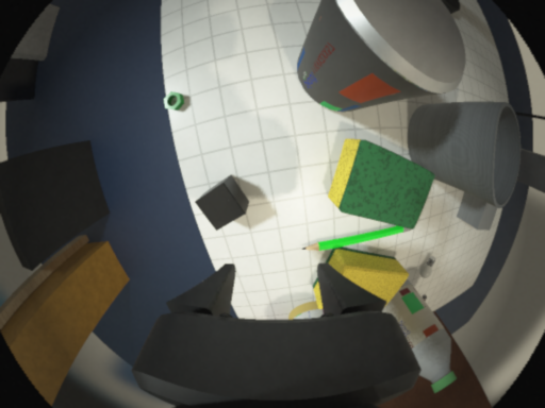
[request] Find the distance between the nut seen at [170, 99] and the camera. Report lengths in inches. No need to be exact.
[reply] 5 in
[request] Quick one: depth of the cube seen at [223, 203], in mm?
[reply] 140 mm
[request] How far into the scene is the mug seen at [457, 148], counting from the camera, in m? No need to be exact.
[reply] 0.09 m
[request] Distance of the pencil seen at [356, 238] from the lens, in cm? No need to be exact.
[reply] 18 cm
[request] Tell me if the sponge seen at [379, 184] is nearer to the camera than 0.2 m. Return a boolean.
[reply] True
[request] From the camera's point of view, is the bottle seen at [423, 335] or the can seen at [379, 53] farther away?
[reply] The bottle
